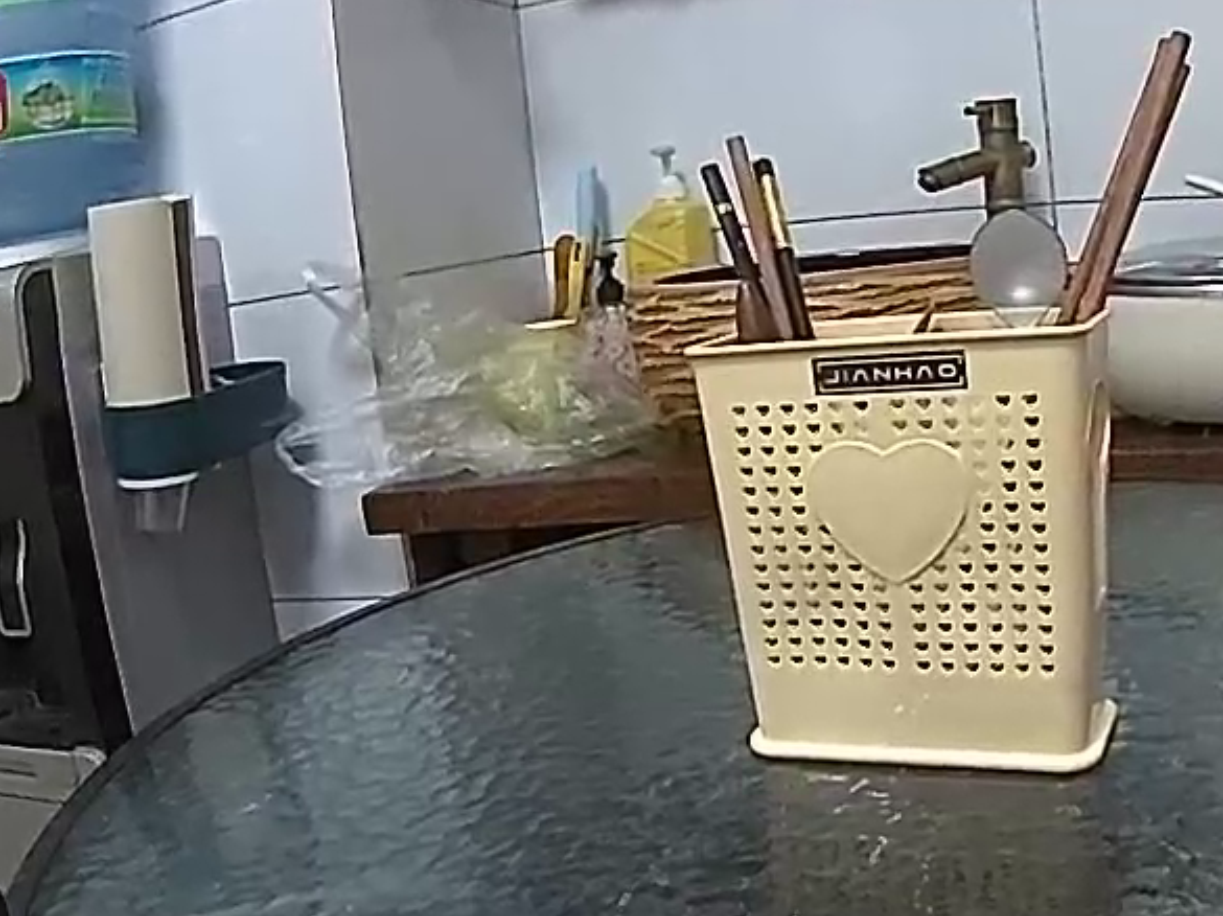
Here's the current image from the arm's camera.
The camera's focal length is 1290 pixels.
To place the cream perforated utensil holder at x=908, y=473 at the pot at x=1221, y=339, the robot would have to move it horizontally to the right in the image.
toward the pot at x=1221, y=339, the camera-relative depth direction for the cream perforated utensil holder at x=908, y=473: farther
